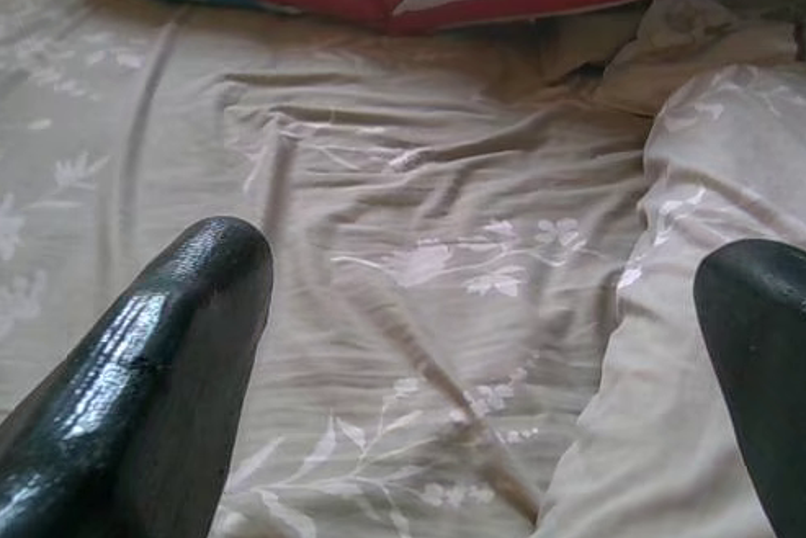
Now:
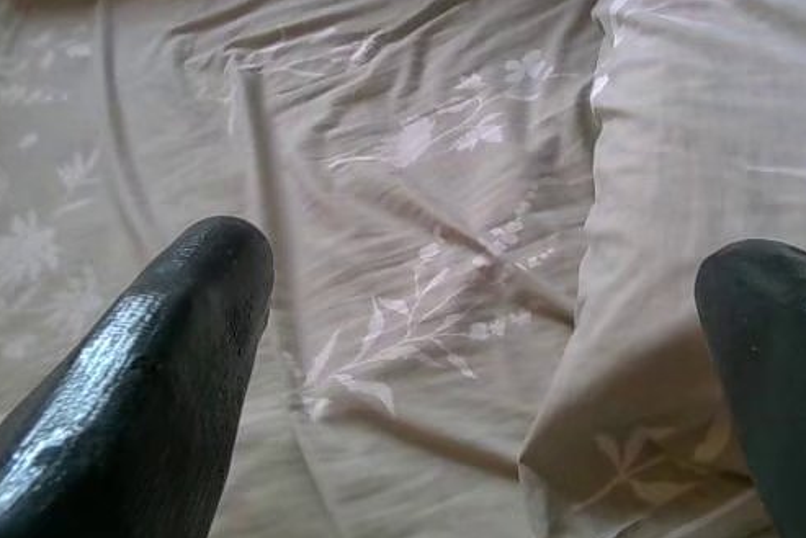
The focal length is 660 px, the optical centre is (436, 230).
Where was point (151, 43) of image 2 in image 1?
[201, 78]
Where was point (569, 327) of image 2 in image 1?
[530, 525]
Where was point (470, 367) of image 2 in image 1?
[411, 533]
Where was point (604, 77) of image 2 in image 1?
[636, 270]
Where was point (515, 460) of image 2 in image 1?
out of view
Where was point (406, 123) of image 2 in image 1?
[423, 244]
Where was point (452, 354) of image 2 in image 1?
[396, 510]
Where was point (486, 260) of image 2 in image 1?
[464, 417]
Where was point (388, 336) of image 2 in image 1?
[333, 464]
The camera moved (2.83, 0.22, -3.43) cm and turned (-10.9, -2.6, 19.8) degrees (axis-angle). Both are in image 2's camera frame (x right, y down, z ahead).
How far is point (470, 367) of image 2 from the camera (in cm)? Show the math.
Match in image 1: (411, 533)
Lens distortion: small
Without the rotation = (411, 533) rotated by (10.9, 2.6, -19.8) degrees = (518, 381)
Parallax in x = 518 - 470 = 48 px
Pixels from centre = 518 - 436 = 82 px
Depth = (focal length * move right - pixels from centre * move ahead) / parallax = (660 * 2.83 - 82 * (-3.43)) / 48 = (1867.8 - (-281.26)) / 48 = 2149.06 / 48 = 44.8 cm
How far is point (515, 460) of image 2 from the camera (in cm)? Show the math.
Match in image 1: out of view, so can't triangulate
Depth ~ 39.8 cm
